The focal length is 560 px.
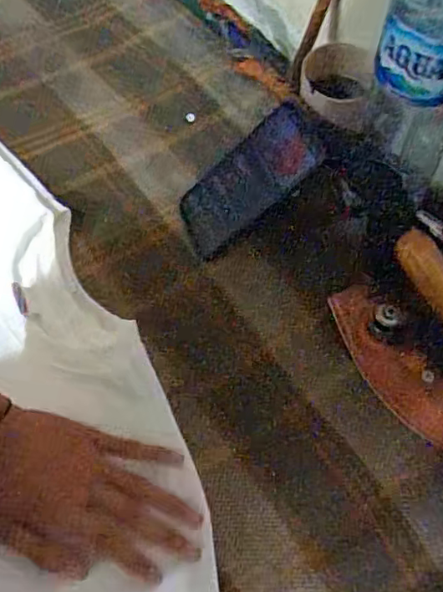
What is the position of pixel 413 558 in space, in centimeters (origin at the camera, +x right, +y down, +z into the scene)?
(15.6, 21.2, 45.9)

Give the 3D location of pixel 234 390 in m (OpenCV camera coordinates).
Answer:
(0.012, 0.087, 0.521)

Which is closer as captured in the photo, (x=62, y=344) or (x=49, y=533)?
(x=49, y=533)

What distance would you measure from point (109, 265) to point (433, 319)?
1.051 feet

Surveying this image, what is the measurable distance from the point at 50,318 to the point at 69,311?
18mm

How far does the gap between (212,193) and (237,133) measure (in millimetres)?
76

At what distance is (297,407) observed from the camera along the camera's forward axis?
517 mm

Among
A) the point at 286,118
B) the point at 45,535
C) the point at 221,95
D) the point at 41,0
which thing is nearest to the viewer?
the point at 45,535

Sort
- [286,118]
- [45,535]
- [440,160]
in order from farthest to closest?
1. [286,118]
2. [440,160]
3. [45,535]

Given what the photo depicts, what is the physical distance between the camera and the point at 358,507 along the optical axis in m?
0.48

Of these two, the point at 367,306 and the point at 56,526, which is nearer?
the point at 56,526

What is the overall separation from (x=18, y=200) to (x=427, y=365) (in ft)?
1.45

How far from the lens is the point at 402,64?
1.338ft

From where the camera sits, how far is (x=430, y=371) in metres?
0.49

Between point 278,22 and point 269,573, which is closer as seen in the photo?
point 269,573

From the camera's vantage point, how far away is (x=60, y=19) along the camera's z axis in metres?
0.73

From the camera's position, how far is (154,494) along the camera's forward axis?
44.6 centimetres

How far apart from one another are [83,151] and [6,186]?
0.09 m

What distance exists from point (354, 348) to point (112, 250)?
26.6 centimetres

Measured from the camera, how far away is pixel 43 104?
2.258ft

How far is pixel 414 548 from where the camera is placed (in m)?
0.46

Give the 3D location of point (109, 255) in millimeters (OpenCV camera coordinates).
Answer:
(-117, -43, 585)

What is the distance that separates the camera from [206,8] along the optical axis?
0.66m
